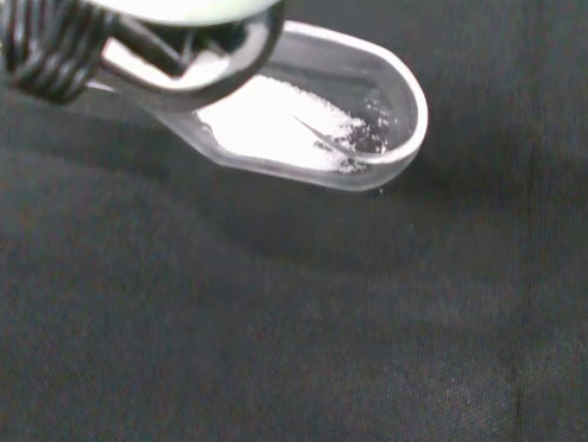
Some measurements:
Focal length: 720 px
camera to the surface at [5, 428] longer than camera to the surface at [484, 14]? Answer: nope
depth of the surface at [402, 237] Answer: 16.9 centimeters
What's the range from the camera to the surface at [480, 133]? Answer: 18.5 centimeters
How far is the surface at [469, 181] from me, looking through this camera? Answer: 17.7 centimeters
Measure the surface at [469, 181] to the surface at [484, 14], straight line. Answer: 5.8 centimeters
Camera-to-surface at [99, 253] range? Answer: 16.8 centimeters
